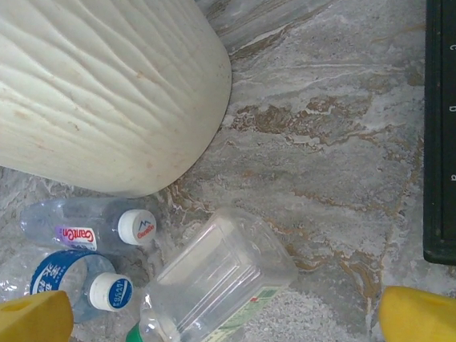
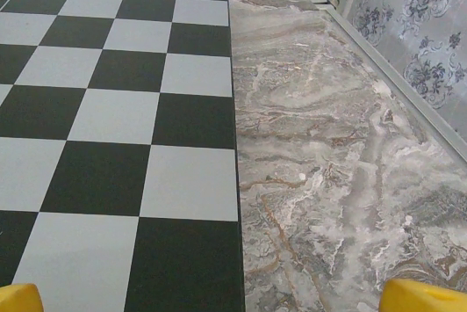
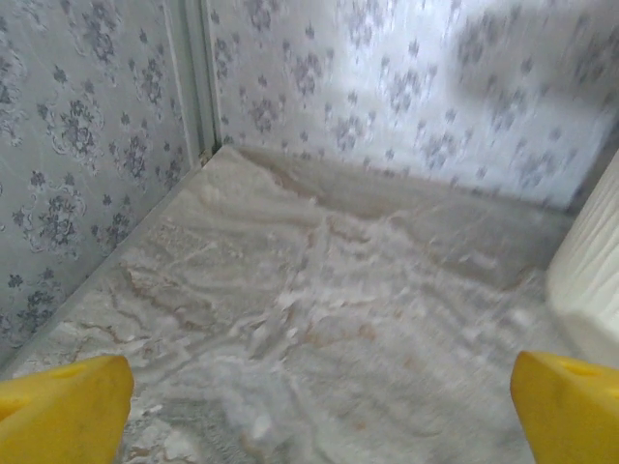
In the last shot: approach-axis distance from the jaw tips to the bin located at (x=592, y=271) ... 178 mm.
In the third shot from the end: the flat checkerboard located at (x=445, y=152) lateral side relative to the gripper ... Right.
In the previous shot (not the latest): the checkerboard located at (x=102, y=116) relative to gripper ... 54 mm to the left, then 22 mm up, then 98 mm forward.
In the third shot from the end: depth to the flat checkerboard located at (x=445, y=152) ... 163 mm.
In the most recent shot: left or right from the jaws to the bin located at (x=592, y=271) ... Right.
